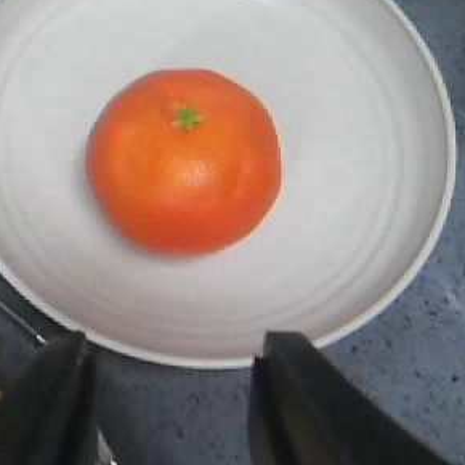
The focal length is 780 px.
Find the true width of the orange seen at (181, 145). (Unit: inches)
2.7
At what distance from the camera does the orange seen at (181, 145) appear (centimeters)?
26.6
